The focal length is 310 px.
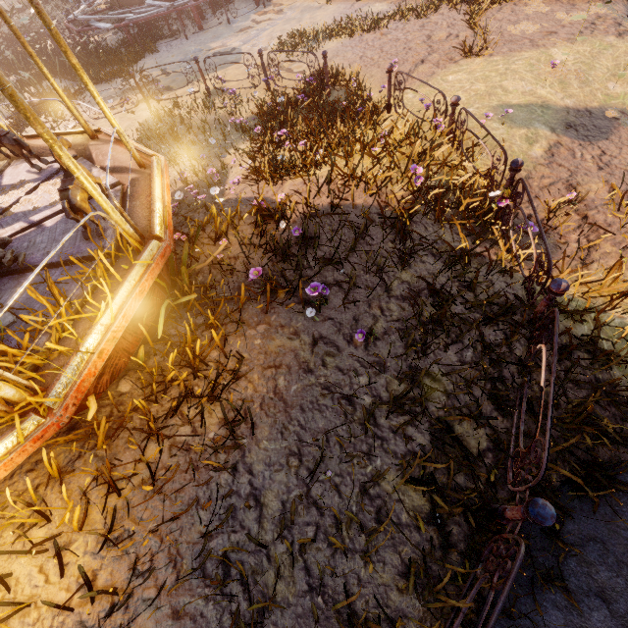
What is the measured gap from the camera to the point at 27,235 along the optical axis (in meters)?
4.50

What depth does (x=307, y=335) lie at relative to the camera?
12.7 feet

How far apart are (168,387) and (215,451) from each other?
1.00 metres

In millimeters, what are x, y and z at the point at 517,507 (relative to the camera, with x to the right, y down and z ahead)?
(1526, 1453, 2354)

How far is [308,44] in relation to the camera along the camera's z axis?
10156 millimetres

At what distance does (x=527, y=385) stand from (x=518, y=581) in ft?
5.91

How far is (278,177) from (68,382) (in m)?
5.00

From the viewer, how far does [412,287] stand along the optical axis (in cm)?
388

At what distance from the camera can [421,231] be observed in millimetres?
4383

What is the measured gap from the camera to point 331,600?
2344 millimetres

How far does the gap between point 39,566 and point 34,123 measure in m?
3.55

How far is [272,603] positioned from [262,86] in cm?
1119

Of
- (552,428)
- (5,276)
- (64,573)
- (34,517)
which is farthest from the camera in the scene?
(5,276)

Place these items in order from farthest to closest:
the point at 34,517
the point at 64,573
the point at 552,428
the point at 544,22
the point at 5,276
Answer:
the point at 544,22
the point at 5,276
the point at 552,428
the point at 34,517
the point at 64,573

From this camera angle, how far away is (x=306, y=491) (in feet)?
9.23

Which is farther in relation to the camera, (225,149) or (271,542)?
(225,149)

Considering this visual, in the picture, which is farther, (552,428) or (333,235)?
(333,235)

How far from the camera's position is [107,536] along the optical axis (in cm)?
247

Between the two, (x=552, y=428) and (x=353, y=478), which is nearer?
(x=353, y=478)

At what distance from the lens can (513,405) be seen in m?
3.24

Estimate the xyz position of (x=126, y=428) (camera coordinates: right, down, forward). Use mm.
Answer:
(-1927, 1173, 3221)

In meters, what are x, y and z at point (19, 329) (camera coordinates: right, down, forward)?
(-3.22, 0.17, 3.43)

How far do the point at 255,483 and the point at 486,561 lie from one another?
1979 millimetres
